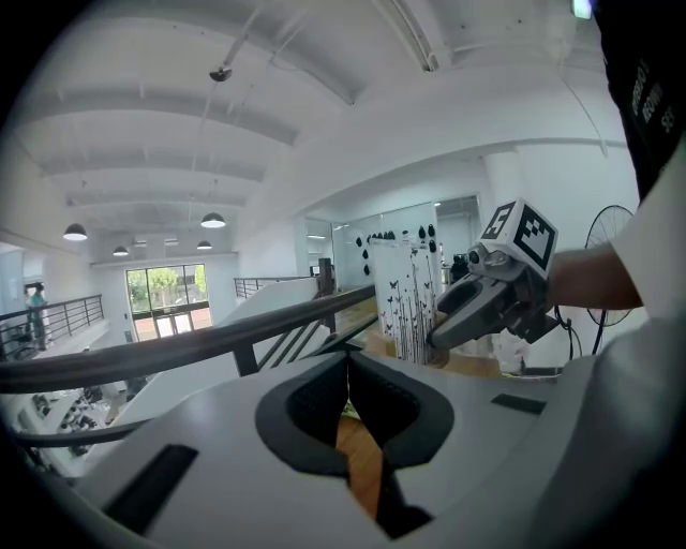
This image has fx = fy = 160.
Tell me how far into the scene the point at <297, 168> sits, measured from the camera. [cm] Roughly 268.0 centimeters from the viewpoint.
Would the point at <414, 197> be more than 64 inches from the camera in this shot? Yes.
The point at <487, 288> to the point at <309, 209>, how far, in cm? Best guess: 295.5 centimeters.
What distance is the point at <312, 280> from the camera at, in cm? That's 252.3 centimeters.
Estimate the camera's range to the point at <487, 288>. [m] It's about 0.138 meters away.
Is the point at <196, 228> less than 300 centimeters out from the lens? No.
